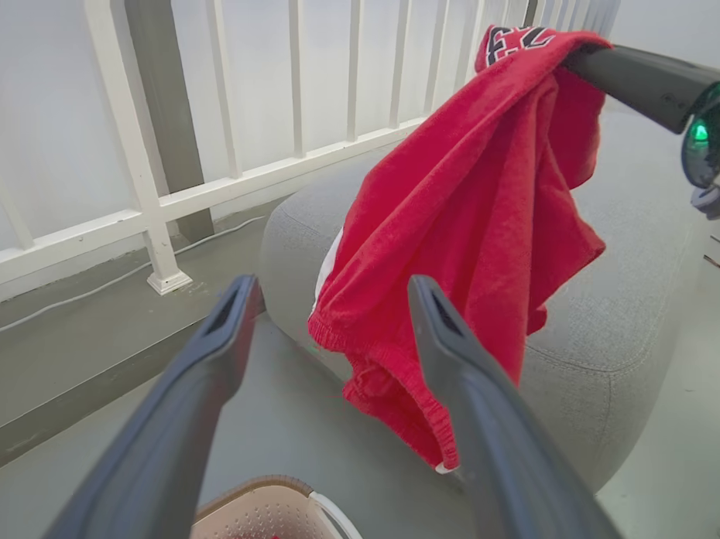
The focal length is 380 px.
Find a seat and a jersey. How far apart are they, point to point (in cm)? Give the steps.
Seat: at (622, 262), depth ≈ 42.7 cm
Jersey: at (468, 202), depth ≈ 20.5 cm
Difference across the image ≈ 27.2 cm
Depth difference = 42.7 - 20.5 = 22.2 cm
Straight-line distance = √(difference across the image² + depth difference²) = √(27.2² + 22.2²) = 35.1 cm
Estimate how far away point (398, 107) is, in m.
1.117
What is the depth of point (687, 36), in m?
1.559
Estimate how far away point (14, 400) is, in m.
0.583
